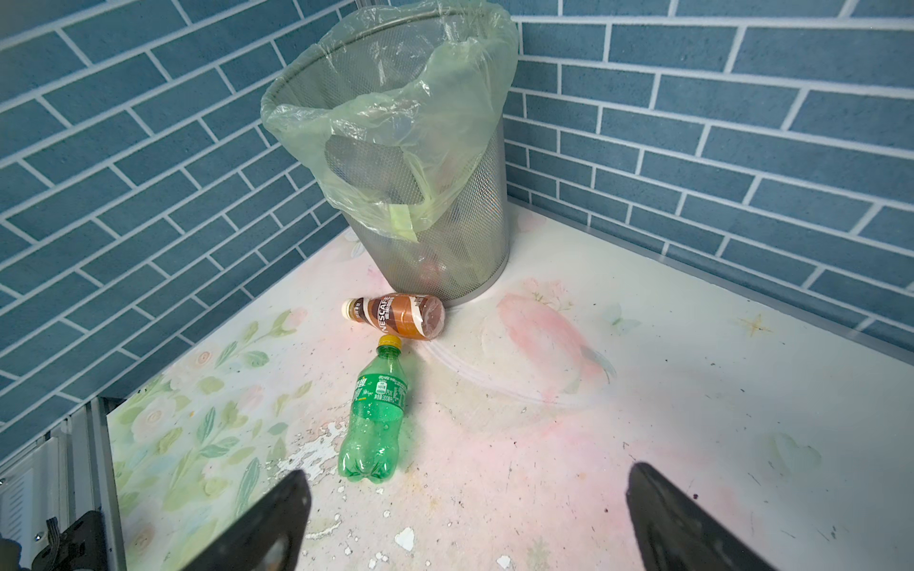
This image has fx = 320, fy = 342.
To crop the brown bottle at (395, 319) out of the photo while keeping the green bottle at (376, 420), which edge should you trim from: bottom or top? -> Top
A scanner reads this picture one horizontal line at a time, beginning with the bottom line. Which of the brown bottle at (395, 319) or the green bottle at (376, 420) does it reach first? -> The green bottle
